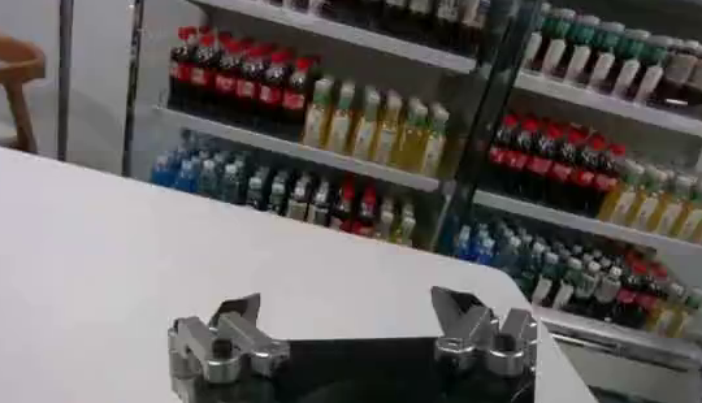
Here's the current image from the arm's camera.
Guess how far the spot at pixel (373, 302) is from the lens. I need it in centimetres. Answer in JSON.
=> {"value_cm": 46.3}
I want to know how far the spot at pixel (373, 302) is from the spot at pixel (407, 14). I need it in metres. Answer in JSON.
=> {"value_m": 1.016}
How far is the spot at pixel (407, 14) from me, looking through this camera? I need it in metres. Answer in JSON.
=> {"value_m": 1.241}
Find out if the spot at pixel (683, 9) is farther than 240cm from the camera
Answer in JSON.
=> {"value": false}
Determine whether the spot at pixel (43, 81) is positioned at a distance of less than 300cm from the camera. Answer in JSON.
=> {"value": true}
